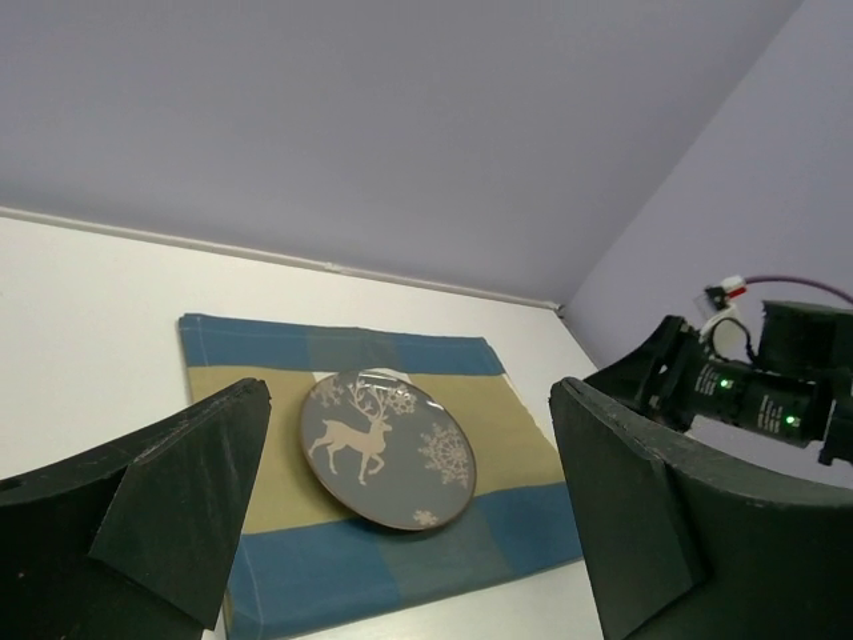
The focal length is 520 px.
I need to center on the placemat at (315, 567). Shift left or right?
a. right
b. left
b
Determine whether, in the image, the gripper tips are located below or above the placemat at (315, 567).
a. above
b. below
a
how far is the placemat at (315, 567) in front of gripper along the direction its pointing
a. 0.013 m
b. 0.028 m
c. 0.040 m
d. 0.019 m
c
